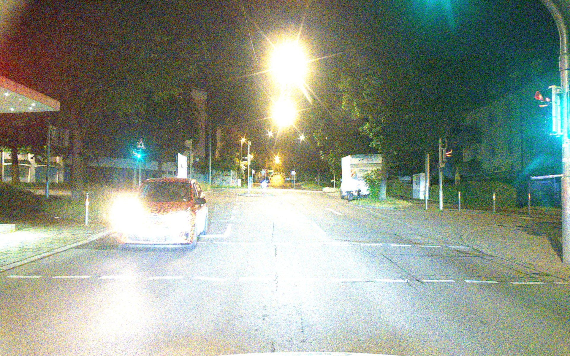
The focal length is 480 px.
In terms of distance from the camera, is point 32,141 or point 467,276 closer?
point 467,276

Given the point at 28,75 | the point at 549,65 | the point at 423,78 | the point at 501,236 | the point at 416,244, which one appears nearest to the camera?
the point at 416,244

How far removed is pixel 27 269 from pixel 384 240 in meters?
7.93

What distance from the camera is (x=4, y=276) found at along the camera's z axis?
7.36m

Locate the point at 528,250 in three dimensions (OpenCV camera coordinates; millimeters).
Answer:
(5164, 1564, 10373)

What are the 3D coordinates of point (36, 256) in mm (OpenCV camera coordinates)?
(-4759, 1456, 9012)

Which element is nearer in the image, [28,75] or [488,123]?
[28,75]

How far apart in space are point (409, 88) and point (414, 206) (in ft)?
28.9

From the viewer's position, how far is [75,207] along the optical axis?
16.4 m

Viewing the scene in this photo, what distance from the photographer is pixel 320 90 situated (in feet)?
139

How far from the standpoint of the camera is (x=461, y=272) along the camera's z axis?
8025 mm

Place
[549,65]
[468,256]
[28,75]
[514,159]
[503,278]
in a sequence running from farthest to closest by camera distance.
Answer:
[514,159]
[549,65]
[28,75]
[468,256]
[503,278]

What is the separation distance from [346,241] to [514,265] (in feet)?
13.1

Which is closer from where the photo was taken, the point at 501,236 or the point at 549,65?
the point at 501,236

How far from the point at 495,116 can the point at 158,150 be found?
32.9 m

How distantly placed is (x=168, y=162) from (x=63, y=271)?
4762 centimetres

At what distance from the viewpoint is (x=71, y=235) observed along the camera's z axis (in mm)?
11820

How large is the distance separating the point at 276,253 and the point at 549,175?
98.1 feet

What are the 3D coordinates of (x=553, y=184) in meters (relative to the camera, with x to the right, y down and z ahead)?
(18.13, 0.59, 32.90)

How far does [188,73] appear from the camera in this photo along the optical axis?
22207mm

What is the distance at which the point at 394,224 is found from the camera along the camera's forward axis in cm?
1677

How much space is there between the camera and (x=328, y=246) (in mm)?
11140

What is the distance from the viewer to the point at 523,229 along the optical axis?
551 inches
